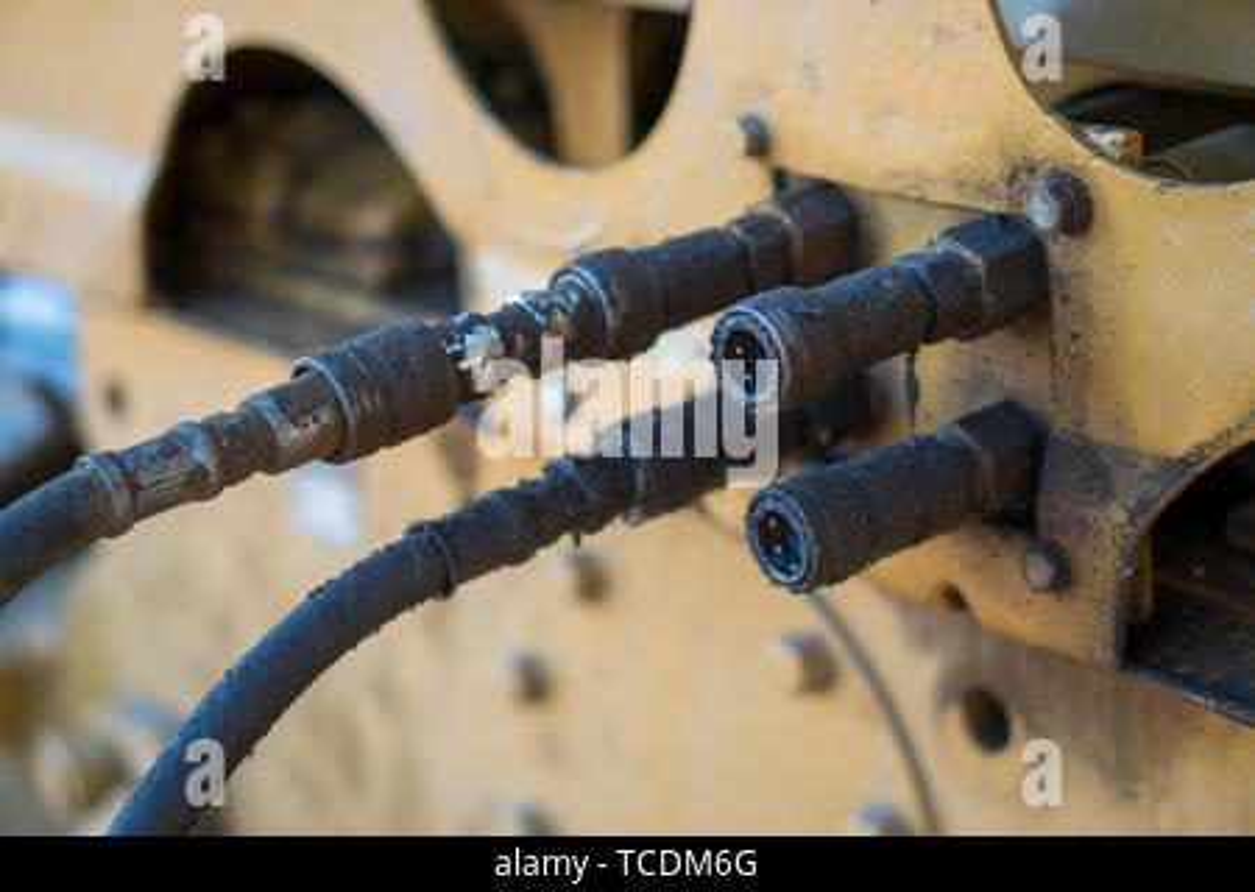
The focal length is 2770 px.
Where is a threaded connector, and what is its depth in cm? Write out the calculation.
Location: (879, 310)
Opposite edges: (718, 366), (1044, 255)
Apparent span = sqrt((1044 - 718)**2 + (366 - 255)**2) = 344 px
Real span ~ 9.8 cm
Distance from the camera = focal length * real span / apparent span = 2770 * 9.8 / 344 = 78.9 cm
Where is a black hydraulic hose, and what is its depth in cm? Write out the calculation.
Location: (433, 581)
Opposite edges: (110, 832), (857, 380)
Apparent span = sqrt((857 - 110)**2 + (832 - 380)**2) = 873 px
Real span ~ 26.1 cm
Distance from the camera = focal length * real span / apparent span = 2770 * 26.1 / 873 = 82.8 cm
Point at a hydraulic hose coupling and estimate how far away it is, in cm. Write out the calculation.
Location: (453, 358)
Opposite edges: (1, 592), (846, 216)
Apparent span = sqrt((846 - 1)**2 + (592 - 216)**2) = 925 px
Real span ~ 26.1 cm
Distance from the camera = focal length * real span / apparent span = 2770 * 26.1 / 925 = 78.2 cm
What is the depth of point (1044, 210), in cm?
81.0
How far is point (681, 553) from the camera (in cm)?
104.3
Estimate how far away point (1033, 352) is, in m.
0.844
